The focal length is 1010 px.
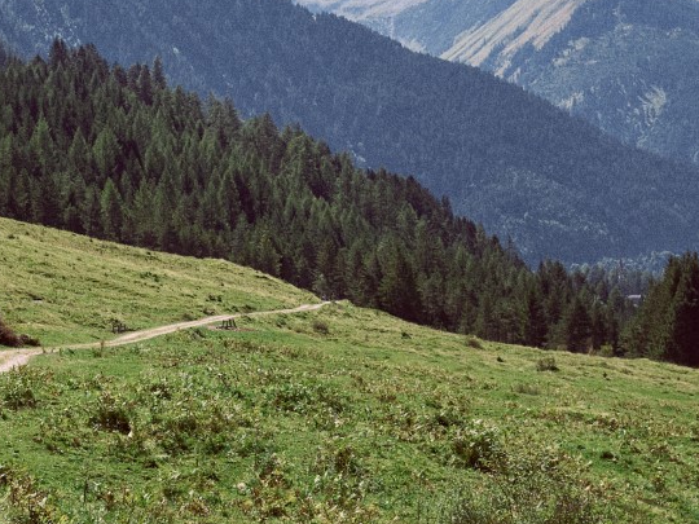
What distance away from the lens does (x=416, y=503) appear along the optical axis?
3108cm

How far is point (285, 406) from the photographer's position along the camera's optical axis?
4159cm

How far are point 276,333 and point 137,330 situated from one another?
397 inches

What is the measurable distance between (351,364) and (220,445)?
2649 cm

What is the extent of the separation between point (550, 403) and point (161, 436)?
26639 mm

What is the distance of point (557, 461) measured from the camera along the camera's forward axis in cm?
3889

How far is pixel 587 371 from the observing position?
76.6 m

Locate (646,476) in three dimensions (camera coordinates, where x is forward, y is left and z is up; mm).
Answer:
(39293, -10682, -8060)

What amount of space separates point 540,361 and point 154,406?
48.8m

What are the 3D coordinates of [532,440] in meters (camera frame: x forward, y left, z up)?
(41.77, -7.09, -7.22)

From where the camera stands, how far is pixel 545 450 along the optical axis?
1573 inches

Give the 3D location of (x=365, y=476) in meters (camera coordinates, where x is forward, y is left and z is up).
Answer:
(32.66, -0.49, -6.94)

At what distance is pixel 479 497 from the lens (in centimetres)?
3080

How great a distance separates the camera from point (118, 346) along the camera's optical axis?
185 ft

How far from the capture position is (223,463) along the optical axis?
32.2 meters

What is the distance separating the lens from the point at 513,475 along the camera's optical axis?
120 feet
